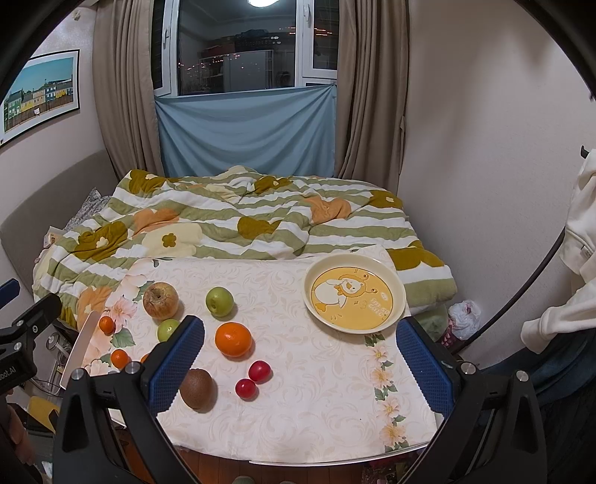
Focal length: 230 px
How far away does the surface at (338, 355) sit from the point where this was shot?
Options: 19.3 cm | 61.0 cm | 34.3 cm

34.3 cm

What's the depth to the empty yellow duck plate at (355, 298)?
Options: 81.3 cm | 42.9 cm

42.9 cm

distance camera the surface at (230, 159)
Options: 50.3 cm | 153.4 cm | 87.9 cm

153.4 cm

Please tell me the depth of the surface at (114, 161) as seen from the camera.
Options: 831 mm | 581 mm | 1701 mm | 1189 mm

1189 mm

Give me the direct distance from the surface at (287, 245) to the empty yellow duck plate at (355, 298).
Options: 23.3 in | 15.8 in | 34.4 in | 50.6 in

15.8 in

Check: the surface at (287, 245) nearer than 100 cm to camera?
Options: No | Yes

Yes

